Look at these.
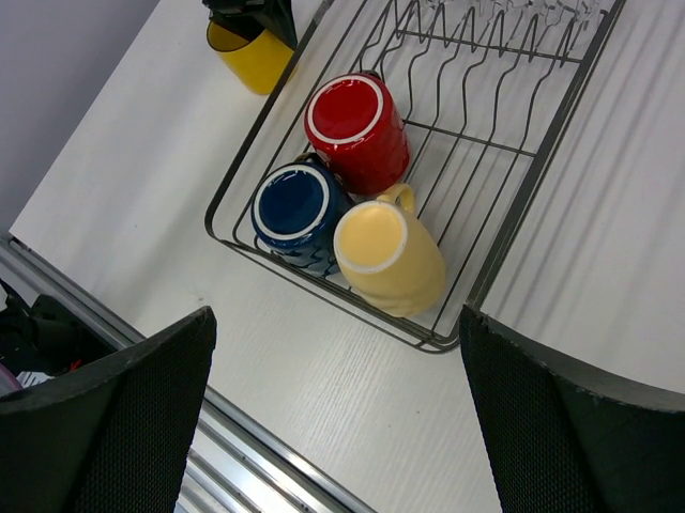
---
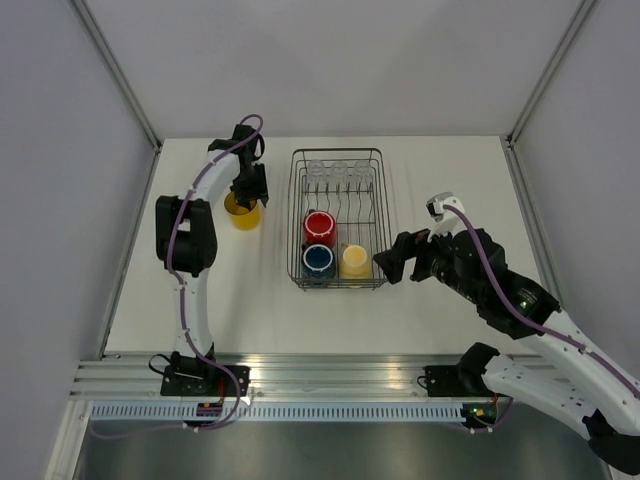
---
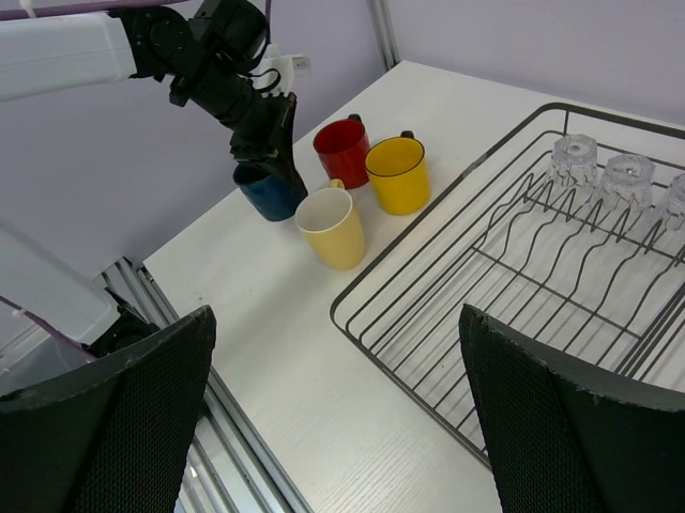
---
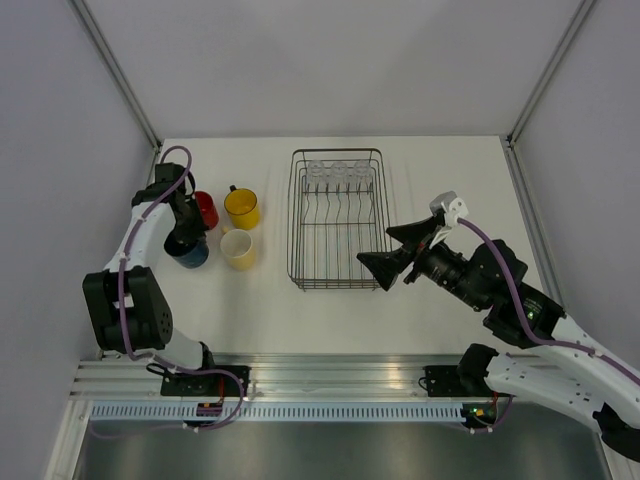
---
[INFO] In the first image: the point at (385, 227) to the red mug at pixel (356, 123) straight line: 11.1 cm
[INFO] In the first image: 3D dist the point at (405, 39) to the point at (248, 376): 43.1 cm
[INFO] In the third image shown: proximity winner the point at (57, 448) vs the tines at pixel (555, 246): the point at (57, 448)
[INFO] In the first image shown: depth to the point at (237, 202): 51.5 cm
